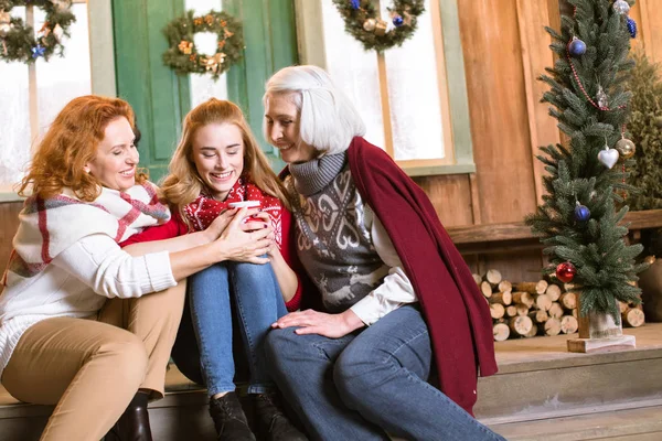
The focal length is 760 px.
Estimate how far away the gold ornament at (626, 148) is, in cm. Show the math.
Endpoints: (625, 137), (625, 158)
True size ≈ 8.0 cm
Size in the image = 158 − 137 = 21 px
Depth = focal length × true size / size in the image = 760 × 8.0 / 21 = 289.5 cm
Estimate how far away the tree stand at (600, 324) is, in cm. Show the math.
Endpoints: (566, 341), (635, 341)
True size ≈ 26.1 cm
Size in the image = 635 − 566 = 69 px
Depth = focal length × true size / size in the image = 760 × 26.1 / 69 = 287.5 cm
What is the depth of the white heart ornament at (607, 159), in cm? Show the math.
Endpoints: (597, 157), (619, 157)
True size ≈ 8.1 cm
Size in the image = 619 − 597 = 22 px
Depth = focal length × true size / size in the image = 760 × 8.1 / 22 = 279.8 cm
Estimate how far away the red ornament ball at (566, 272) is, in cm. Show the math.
Endpoints: (565, 261), (565, 283)
True size ≈ 8.1 cm
Size in the image = 283 − 261 = 22 px
Depth = focal length × true size / size in the image = 760 × 8.1 / 22 = 279.8 cm
